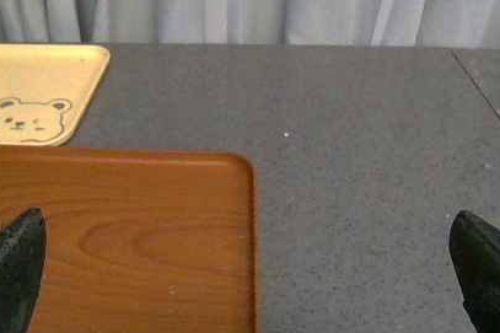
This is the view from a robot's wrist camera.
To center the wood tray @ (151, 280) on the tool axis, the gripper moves 5.2 centimeters left and 22.9 centimeters down.
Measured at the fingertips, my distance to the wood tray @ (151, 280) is 29.8 centimeters.
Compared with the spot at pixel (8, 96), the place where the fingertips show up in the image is lower.
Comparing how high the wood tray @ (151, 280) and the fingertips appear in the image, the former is lower.
